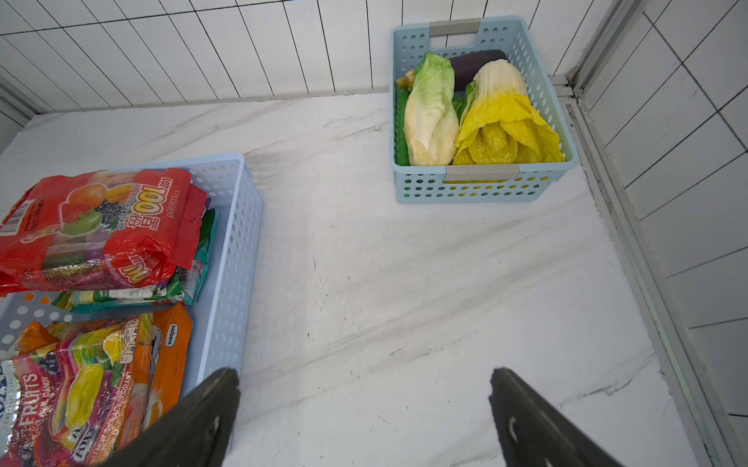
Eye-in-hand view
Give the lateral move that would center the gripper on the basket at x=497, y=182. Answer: 0.162 m to the right
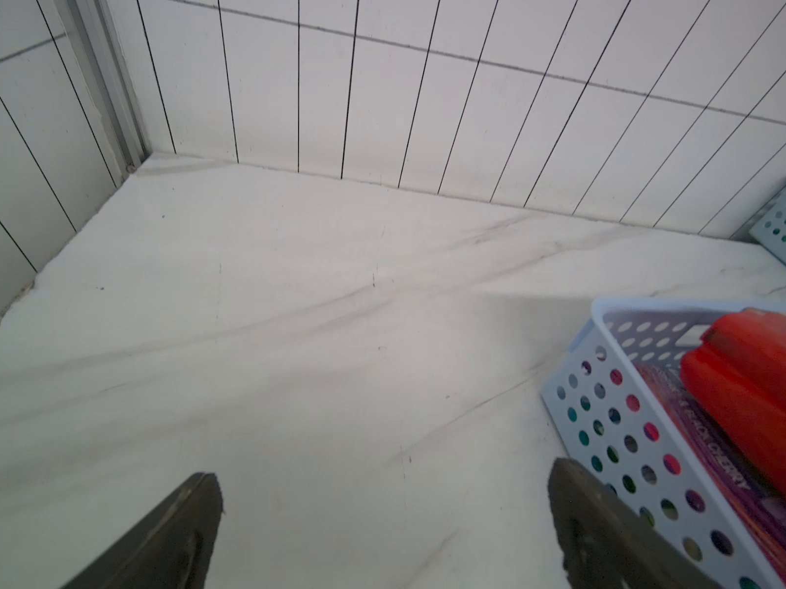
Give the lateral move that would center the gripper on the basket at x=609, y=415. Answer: 0.144 m to the right
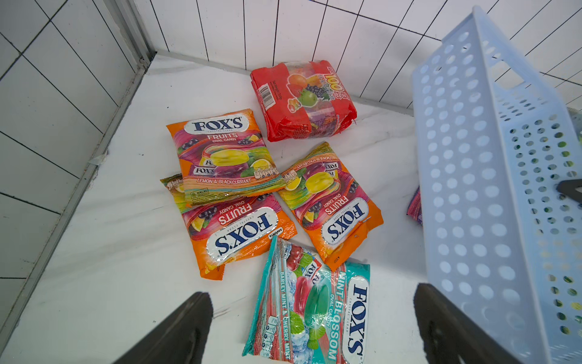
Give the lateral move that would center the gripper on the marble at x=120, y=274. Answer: 0.222 m to the left
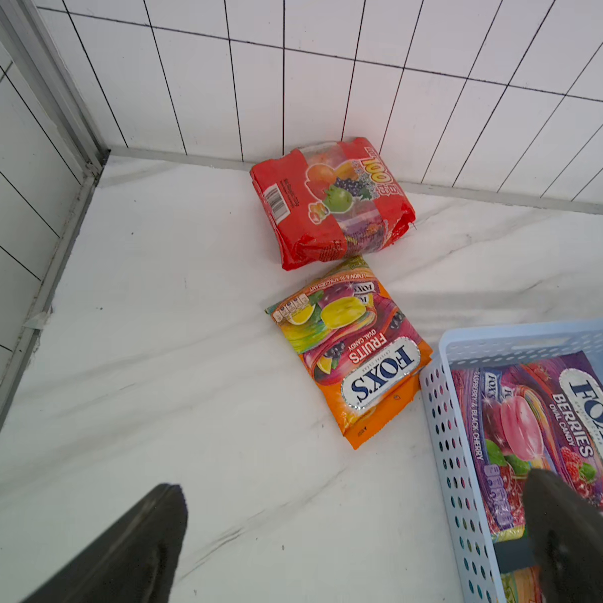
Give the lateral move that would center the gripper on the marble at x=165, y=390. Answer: 0.160 m to the left
